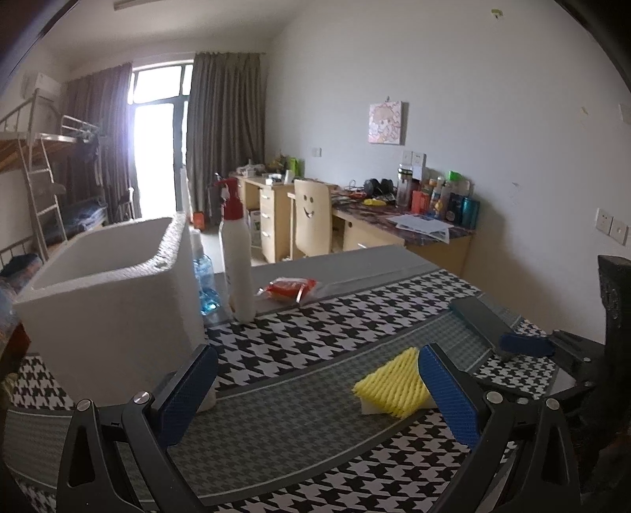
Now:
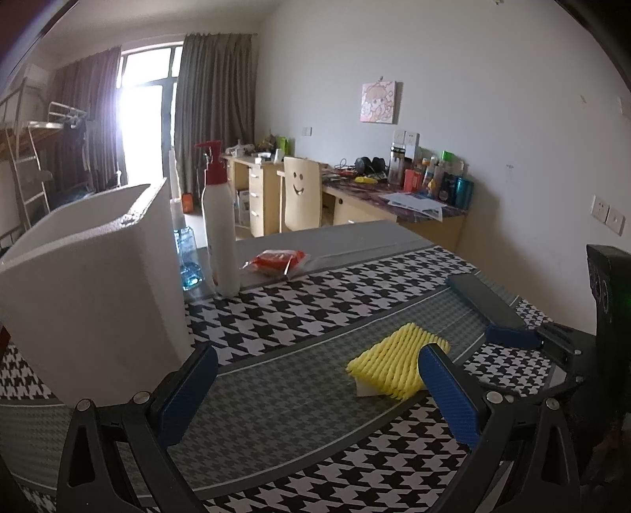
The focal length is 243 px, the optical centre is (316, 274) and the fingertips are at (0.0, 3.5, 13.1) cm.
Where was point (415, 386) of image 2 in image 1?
[413, 405]
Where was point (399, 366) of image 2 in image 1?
[399, 388]
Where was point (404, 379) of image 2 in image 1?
[404, 399]
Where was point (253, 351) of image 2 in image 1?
[268, 373]
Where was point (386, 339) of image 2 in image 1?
[389, 363]
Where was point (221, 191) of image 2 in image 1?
[238, 225]
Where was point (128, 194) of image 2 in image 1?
[151, 228]
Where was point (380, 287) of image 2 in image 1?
[386, 313]
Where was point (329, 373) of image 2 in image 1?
[337, 394]
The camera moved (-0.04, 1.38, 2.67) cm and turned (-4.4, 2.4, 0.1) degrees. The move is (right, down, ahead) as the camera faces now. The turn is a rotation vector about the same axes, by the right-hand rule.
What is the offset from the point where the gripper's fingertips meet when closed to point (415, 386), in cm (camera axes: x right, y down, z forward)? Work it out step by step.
In image 1: (413, 405)
Lens distortion: too large to triangulate
Depth by eye ≈ 17.9 cm
Right of the camera ≈ 8.4 cm
Down from the camera ≈ 9.4 cm
From the fingertips = (right, down, depth) - fingertips = (8.4, 9.4, 17.9) - (0.0, 3.5, 13.1) = (8.4, 5.9, 4.8) cm
Between the fingers? no
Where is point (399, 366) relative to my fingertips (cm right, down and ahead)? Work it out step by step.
In image 1: (399, 388)
Lens distortion: too large to triangulate
Depth by eye ≈ 20.3 cm
Right of the camera ≈ 7.6 cm
Down from the camera ≈ 8.4 cm
From the fingertips = (right, down, depth) - fingertips = (7.6, 8.4, 20.3) - (0.0, 3.5, 13.1) = (7.6, 4.9, 7.2) cm
Between the fingers? no
